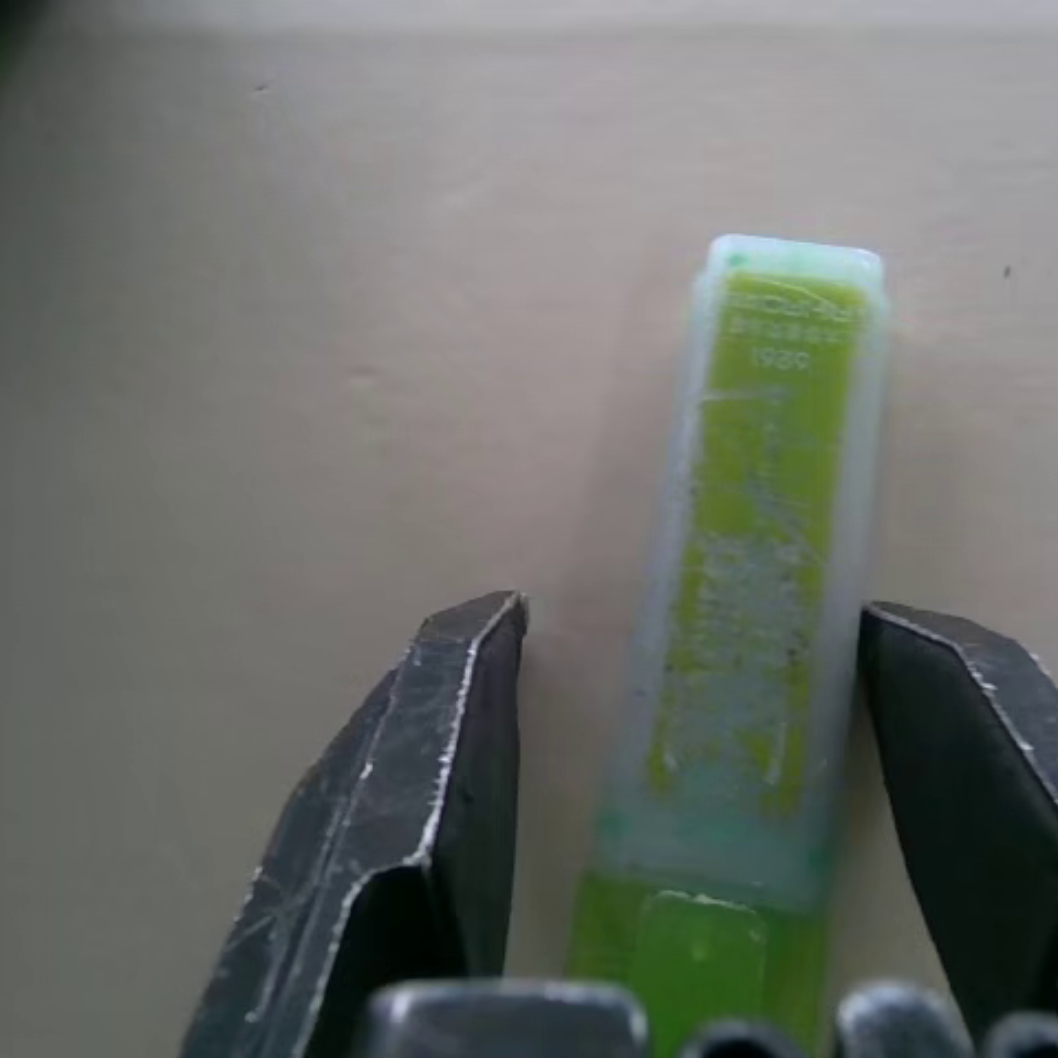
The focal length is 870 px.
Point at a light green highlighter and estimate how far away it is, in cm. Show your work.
Pixel: (704, 891)
Edges: (638, 639), (851, 662)
Apparent size = √((851 - 638)² + (662 - 639)²) = 214 px
Physical size ≈ 2.2 cm
Depth = focal length · physical size / apparent size = 870 · 2.2 / 214 = 8.9 cm
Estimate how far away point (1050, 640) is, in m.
0.107
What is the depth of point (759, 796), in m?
0.088
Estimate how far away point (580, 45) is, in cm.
14.3
